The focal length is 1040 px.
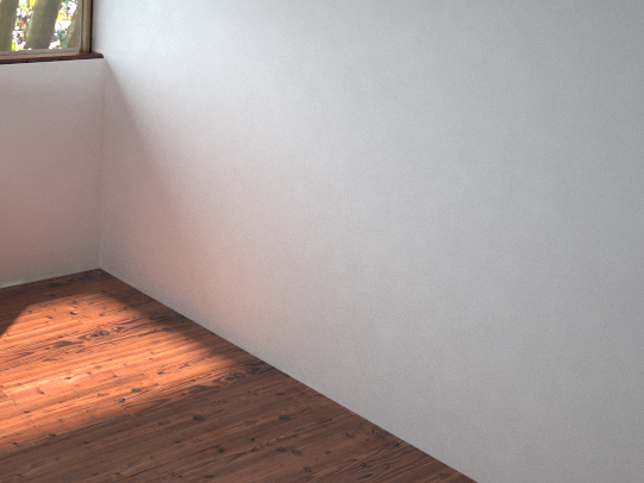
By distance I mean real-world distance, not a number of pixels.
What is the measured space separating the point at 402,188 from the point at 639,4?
94cm

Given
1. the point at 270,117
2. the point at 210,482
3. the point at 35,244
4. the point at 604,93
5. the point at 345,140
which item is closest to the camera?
the point at 604,93

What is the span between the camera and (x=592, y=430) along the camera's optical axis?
2823 mm

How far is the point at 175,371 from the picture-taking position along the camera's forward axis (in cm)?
365

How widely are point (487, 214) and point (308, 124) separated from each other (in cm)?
74

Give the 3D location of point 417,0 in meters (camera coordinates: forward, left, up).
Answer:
(2.96, -0.28, 0.68)

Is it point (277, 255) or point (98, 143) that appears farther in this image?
point (98, 143)

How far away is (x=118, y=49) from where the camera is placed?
4.19 m

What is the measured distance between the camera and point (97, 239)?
14.8ft

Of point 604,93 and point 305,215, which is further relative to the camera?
point 305,215

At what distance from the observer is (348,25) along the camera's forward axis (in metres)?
3.19

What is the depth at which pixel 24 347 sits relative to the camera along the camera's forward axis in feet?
12.3

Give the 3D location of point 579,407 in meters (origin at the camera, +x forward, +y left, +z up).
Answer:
(2.84, -0.63, -0.39)

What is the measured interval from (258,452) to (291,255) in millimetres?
669

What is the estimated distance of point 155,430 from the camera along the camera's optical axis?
129 inches

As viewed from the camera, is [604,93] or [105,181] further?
[105,181]

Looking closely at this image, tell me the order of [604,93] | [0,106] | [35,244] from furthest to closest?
[35,244] → [0,106] → [604,93]

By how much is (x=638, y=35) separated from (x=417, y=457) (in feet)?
4.60

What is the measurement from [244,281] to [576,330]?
135 cm

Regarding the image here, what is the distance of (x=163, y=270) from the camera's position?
4.18m

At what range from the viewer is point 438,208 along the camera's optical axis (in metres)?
3.06

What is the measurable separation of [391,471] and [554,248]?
2.68ft

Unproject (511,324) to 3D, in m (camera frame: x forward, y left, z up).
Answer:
(2.95, -0.50, -0.20)
